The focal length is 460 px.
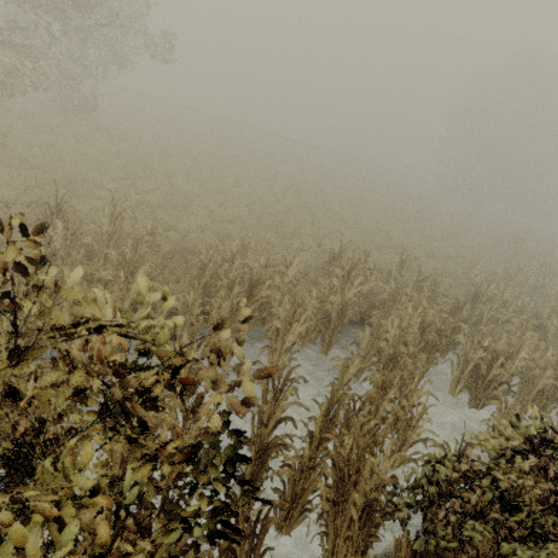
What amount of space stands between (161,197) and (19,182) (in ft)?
14.0

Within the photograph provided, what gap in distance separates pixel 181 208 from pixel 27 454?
13.5 m

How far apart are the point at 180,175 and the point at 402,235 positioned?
11.5 meters

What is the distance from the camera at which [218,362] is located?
314cm

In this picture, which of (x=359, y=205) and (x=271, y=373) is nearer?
(x=271, y=373)

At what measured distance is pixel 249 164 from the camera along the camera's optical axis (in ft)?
98.3

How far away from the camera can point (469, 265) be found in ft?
58.0

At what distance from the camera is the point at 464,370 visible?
10244 millimetres

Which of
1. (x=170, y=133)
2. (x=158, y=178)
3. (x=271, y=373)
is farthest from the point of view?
(x=170, y=133)

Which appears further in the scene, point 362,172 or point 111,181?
point 362,172

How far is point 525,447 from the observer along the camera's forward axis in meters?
4.78

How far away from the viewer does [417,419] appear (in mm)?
7448

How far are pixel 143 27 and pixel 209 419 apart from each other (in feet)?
95.2

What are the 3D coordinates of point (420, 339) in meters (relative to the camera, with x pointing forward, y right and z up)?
(9.62, 3.08, -1.26)

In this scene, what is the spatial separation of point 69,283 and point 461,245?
2671 cm

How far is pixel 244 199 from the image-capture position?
20065 millimetres

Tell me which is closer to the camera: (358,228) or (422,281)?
(422,281)

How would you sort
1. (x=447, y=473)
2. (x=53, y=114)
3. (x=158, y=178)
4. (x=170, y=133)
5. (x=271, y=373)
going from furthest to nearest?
(x=170, y=133)
(x=53, y=114)
(x=158, y=178)
(x=447, y=473)
(x=271, y=373)

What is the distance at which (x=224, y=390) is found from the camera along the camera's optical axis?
304 cm
